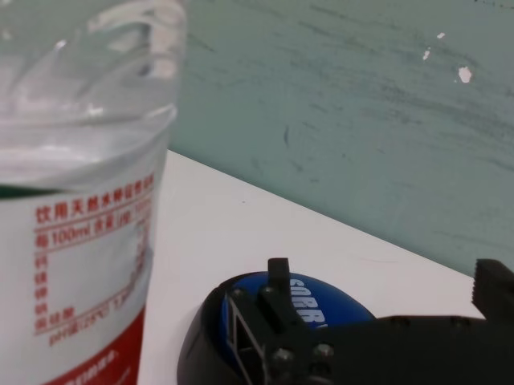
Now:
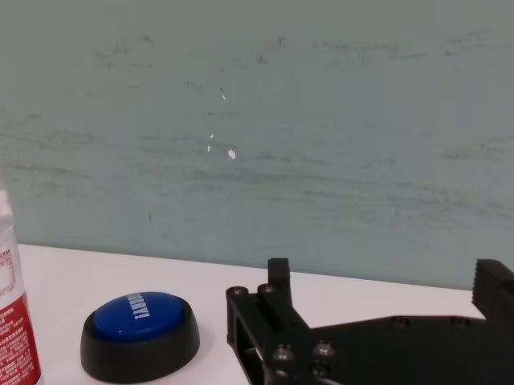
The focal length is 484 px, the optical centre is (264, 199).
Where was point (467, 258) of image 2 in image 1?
out of view
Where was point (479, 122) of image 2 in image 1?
out of view
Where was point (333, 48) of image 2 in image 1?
out of view
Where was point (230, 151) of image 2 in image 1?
[462, 70]
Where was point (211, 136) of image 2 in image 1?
[440, 36]
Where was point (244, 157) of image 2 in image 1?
[485, 86]
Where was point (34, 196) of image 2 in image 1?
[126, 59]
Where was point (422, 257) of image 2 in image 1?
out of view
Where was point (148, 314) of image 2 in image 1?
hidden
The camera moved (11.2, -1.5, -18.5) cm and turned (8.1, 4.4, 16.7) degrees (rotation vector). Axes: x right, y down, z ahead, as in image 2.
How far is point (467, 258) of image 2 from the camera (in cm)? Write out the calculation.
Match in image 1: out of view, so can't triangulate
Estimated depth: about 45.5 cm
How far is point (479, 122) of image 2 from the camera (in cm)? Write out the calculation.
Match in image 1: out of view, so can't triangulate
Estimated depth: about 42.0 cm
